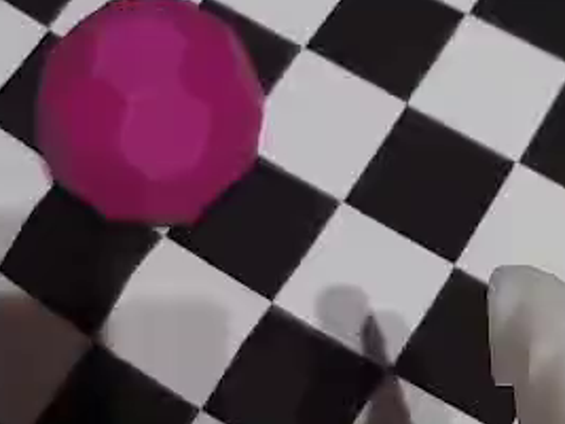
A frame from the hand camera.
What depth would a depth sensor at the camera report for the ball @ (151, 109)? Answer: Roughly 16 centimeters
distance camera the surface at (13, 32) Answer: Roughly 20 centimeters
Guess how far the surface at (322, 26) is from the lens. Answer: Roughly 20 centimeters
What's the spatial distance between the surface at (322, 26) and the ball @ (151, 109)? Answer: Roughly 5 centimeters
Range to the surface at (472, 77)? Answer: Roughly 19 centimeters
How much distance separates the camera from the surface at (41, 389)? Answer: Roughly 17 centimeters
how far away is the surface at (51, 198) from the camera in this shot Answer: Roughly 18 centimeters
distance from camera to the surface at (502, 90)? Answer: Roughly 19 centimeters
